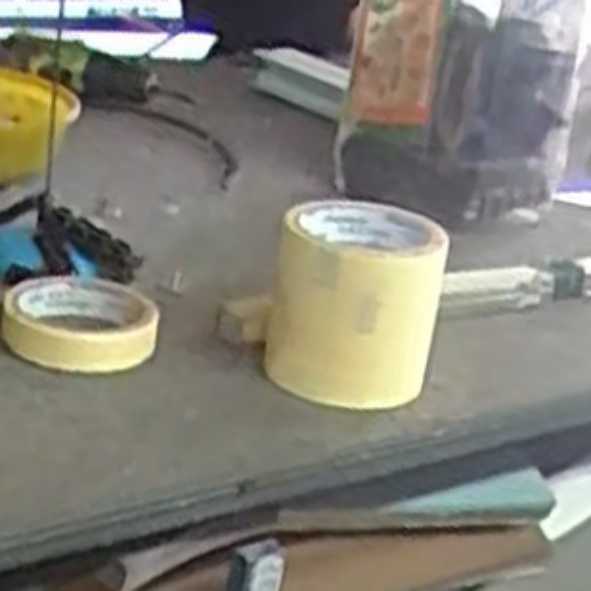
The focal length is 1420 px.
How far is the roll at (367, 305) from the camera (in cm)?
80.2
